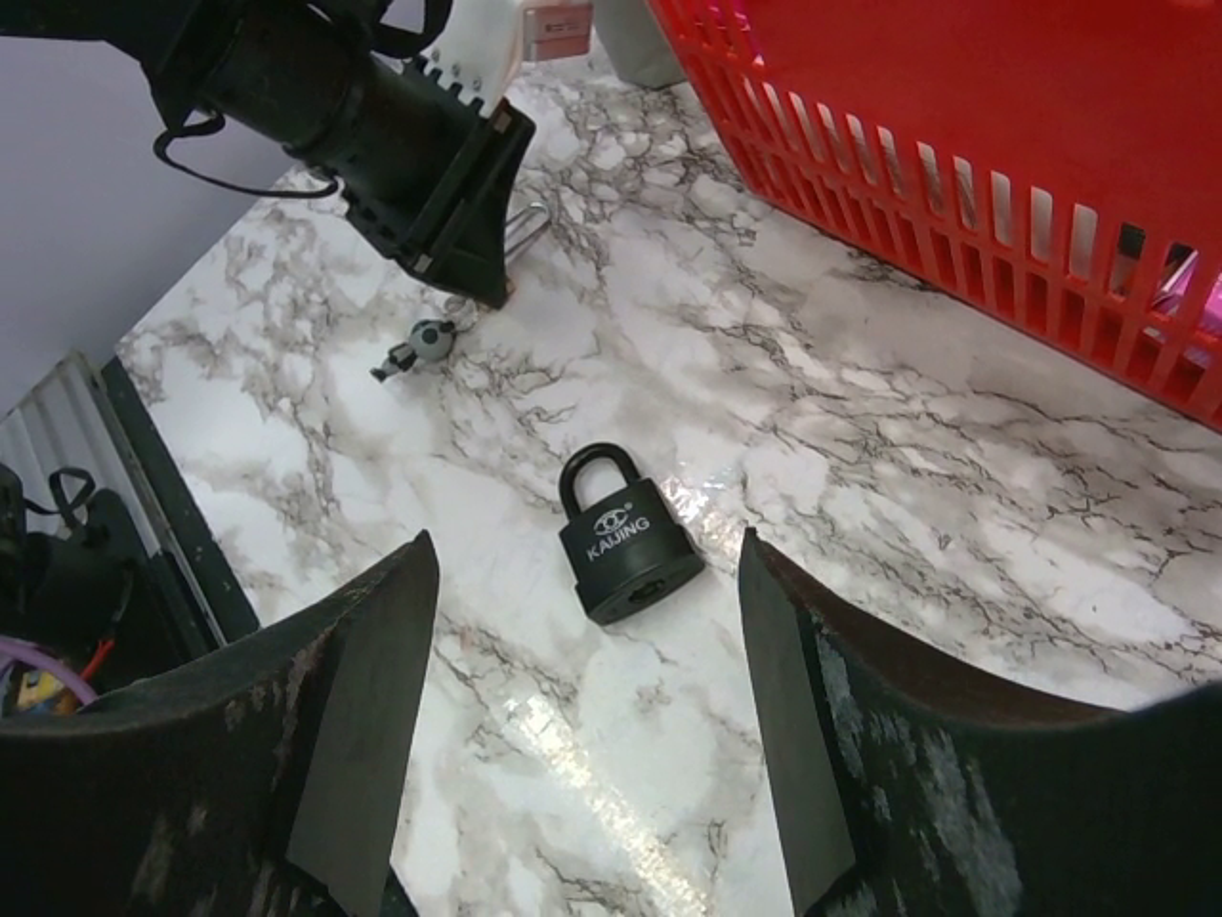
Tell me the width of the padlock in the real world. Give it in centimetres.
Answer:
5.1
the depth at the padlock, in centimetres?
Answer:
33.1
